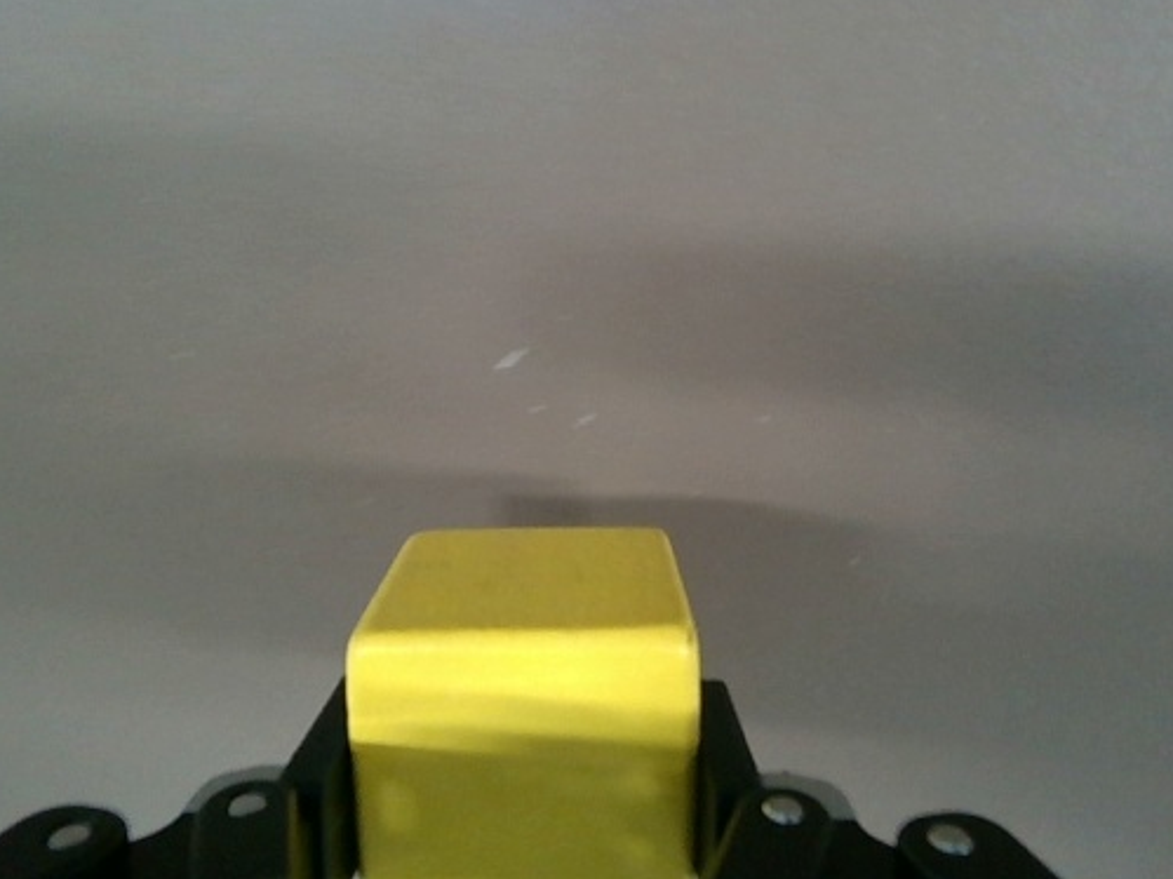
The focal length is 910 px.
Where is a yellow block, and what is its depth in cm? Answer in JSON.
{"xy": [525, 659], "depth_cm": 12.9}
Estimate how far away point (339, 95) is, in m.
0.18
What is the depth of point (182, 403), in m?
0.21
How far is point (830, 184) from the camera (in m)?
0.18
